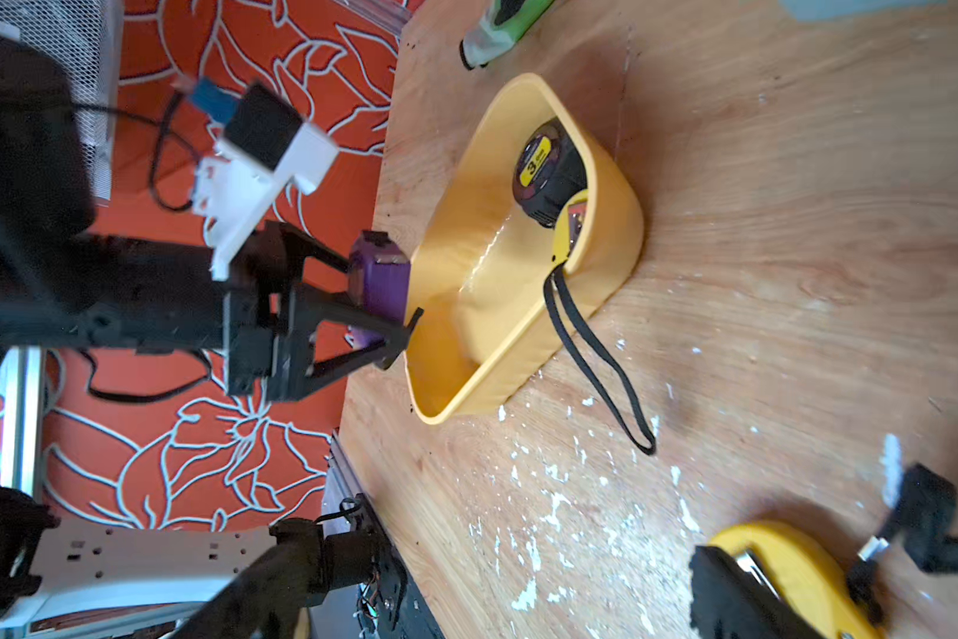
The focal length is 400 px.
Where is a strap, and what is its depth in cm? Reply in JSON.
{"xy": [555, 278], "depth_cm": 22.0}
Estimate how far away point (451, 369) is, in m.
0.39
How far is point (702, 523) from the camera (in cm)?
20.9
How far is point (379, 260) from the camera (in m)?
0.25
